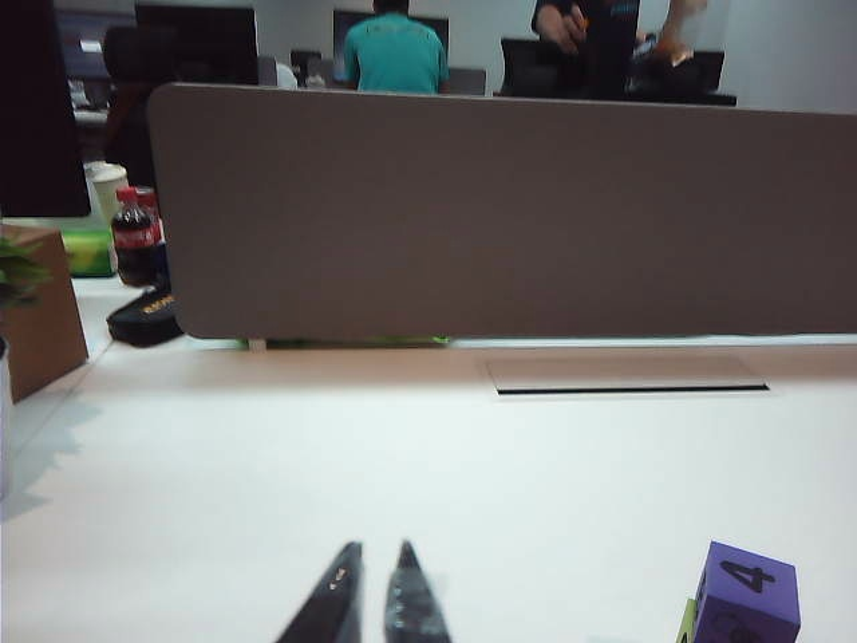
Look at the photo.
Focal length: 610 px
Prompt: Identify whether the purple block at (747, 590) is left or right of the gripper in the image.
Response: right

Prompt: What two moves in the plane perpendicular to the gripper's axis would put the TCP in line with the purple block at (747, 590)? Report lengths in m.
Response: 0.191 to the right and 0.236 down

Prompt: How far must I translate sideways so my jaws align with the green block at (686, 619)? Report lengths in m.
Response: 0.174 to the right

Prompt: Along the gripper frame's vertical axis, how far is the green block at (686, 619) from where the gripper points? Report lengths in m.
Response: 0.296 down

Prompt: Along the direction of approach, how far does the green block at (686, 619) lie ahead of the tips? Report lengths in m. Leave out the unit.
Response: 0.202

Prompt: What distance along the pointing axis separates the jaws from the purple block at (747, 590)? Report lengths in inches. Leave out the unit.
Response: 7.0

